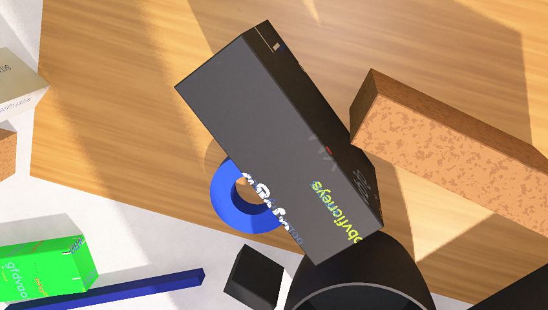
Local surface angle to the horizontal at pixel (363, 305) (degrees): 0
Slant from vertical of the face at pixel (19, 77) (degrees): 0
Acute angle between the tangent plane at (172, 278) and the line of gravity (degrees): 0
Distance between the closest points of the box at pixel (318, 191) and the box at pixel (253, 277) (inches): 2.7
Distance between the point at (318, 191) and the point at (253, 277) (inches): 5.0
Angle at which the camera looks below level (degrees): 69
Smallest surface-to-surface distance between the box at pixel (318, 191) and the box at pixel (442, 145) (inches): 0.4
